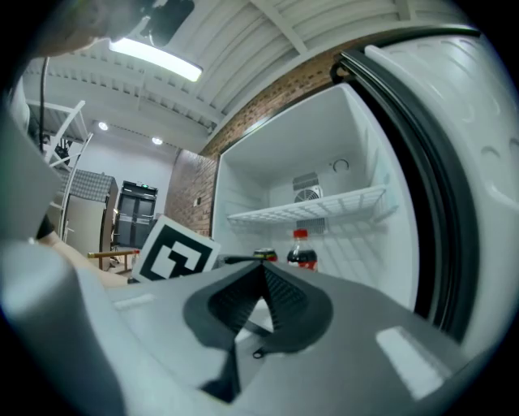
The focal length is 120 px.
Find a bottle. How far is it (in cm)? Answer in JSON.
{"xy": [302, 256], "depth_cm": 21.1}
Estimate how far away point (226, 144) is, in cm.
132.3
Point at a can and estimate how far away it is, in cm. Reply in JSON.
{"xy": [269, 254], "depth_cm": 27.5}
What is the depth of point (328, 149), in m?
0.305
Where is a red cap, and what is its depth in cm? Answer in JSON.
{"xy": [302, 233], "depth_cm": 23.4}
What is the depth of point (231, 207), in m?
0.359
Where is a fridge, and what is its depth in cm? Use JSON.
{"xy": [343, 146], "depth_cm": 28.2}
